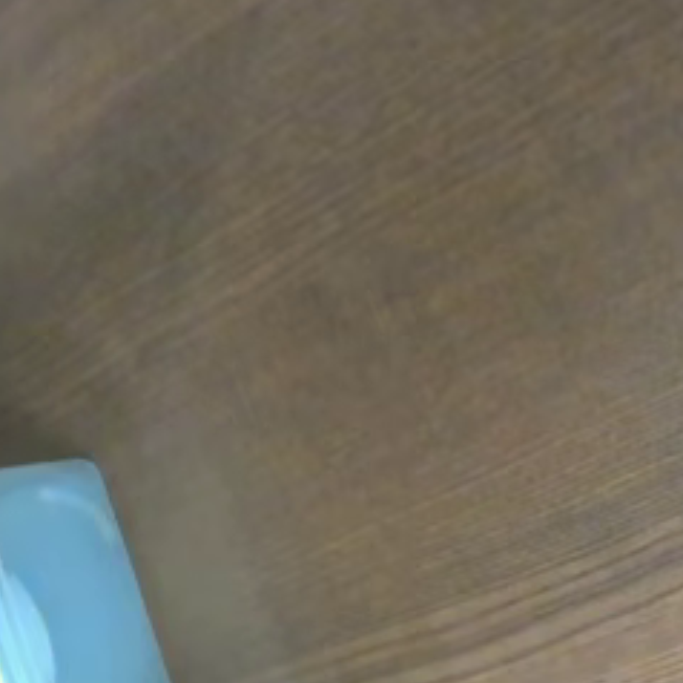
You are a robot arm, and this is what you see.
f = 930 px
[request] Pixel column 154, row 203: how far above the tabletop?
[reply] It's 0.0 cm up.
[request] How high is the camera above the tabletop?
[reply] It's 34.3 cm up.
